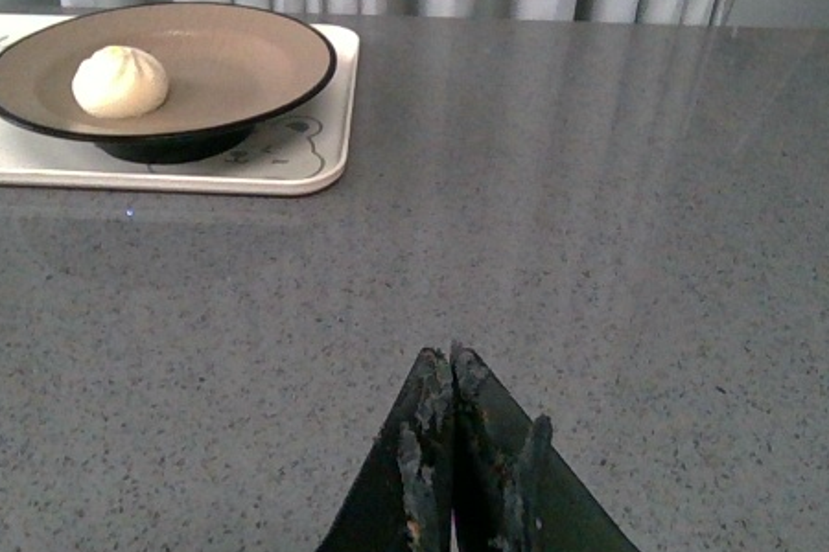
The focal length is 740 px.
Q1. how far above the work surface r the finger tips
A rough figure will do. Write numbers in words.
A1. seventeen centimetres

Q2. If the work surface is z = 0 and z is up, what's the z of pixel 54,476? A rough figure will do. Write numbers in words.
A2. zero centimetres

